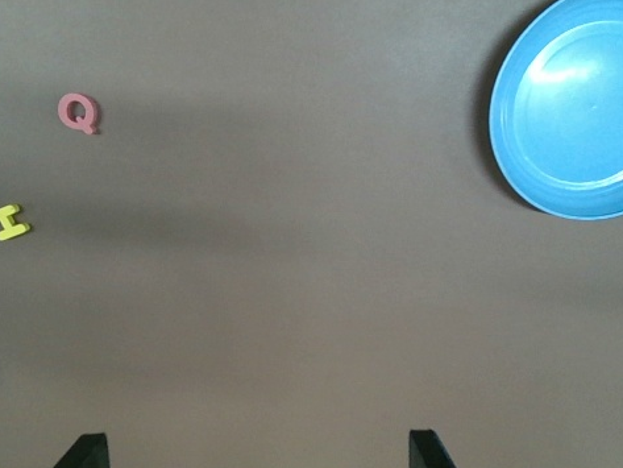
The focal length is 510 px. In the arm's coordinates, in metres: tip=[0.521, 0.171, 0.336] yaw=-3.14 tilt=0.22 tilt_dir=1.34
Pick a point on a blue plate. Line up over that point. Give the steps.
Blue plate: pixel (602, 98)
Spot straight below the gripper: (297, 199)
Gap right in the picture: about 0.269 m
Gap up in the picture: about 0.091 m
Picture right, in the arm's axes = (cos(yaw), sin(yaw)) = (cos(-3.14), sin(-3.14)) = (-1.000, -0.002)
Picture up, in the arm's axes = (-sin(yaw), cos(yaw)) = (0.002, -1.000)
Move = gap right * picture right + gap up * picture up = 0.269 * (-1.000, -0.002) + 0.091 * (0.002, -1.000) = (-0.269, -0.092) m
Goal = tip + move = (0.521, 0.171) + (-0.269, -0.092) = (0.252, 0.079) m
Distance to move = sqrt((-0.269)^2 + (-0.092)^2) = 0.284 m
Lined up before moving (within 0.02 m)? 0.284 >= 0.02, so no
